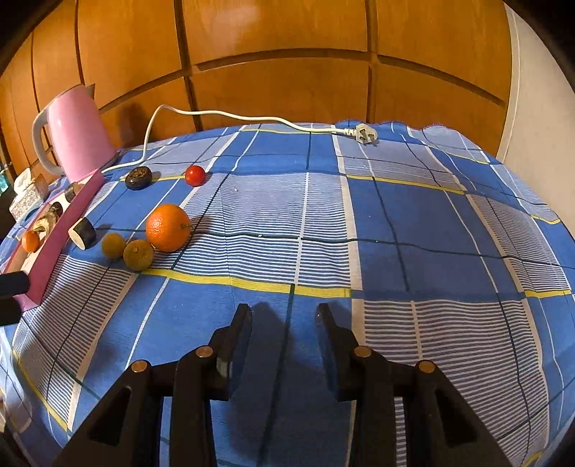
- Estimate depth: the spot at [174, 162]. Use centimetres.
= 30.5
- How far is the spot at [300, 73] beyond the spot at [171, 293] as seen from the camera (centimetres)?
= 19.0
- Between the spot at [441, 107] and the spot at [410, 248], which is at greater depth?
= spot at [441, 107]
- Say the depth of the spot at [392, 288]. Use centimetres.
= 13.1
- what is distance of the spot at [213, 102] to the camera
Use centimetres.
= 38.8
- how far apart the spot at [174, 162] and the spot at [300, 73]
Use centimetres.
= 29.3
